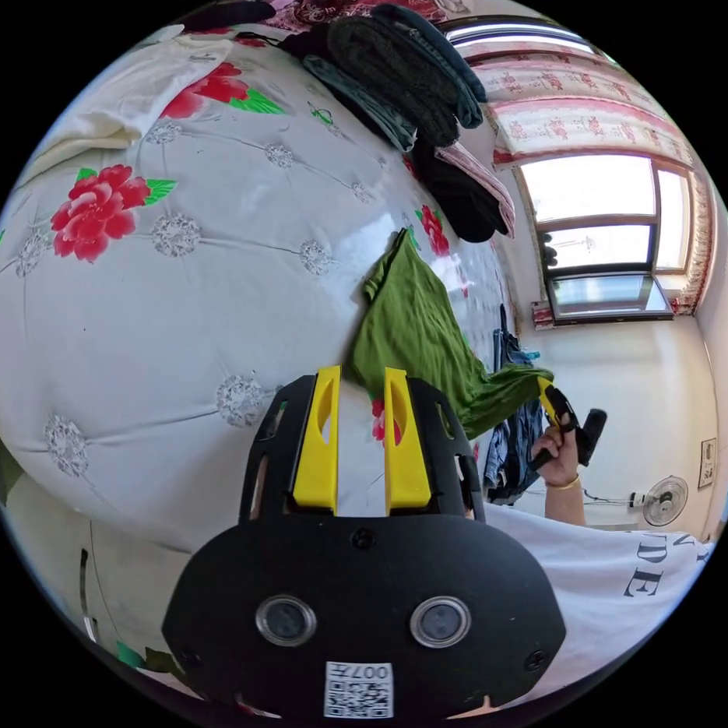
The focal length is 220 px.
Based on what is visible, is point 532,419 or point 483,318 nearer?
point 483,318

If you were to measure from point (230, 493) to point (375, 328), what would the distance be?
0.652 feet

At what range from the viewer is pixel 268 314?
152 millimetres

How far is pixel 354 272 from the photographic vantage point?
224 mm

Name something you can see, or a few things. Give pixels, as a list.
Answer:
- green vest (416, 332)
- bed (148, 300)

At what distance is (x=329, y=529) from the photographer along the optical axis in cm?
4.7

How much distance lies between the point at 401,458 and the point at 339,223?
0.235 metres

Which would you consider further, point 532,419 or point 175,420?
point 532,419

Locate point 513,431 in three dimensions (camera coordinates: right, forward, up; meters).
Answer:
(0.656, 0.799, -0.294)

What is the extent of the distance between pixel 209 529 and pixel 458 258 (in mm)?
703

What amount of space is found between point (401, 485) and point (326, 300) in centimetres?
16.9

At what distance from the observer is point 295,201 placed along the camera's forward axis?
16.9 cm

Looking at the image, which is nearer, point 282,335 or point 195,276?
point 195,276

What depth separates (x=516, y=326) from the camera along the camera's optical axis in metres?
2.032

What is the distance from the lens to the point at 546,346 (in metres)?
1.865

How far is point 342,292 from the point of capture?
0.210 meters

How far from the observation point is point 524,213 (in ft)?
3.905

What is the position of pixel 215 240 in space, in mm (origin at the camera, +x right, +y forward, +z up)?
(-105, 120, 87)
